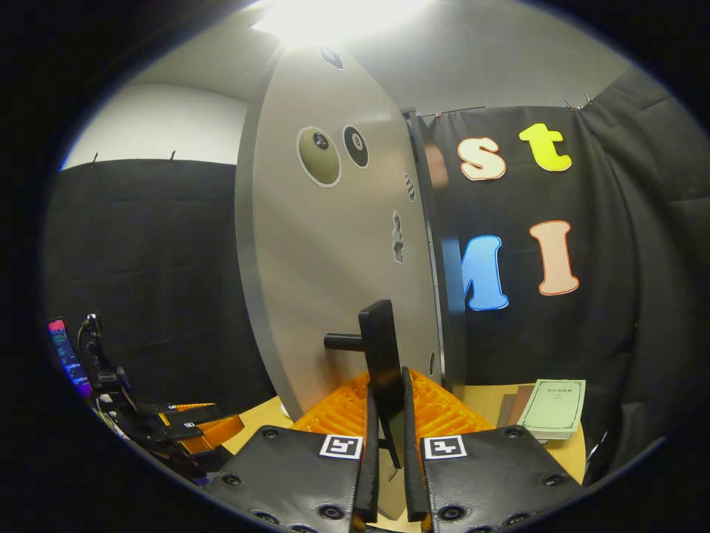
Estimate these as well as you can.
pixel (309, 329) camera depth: 0.118 m
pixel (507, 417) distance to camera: 0.474 m
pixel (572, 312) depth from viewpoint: 0.585 m
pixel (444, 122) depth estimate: 0.852 m
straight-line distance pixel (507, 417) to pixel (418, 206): 0.752 m
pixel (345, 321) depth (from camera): 0.147 m
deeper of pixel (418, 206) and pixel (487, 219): pixel (487, 219)
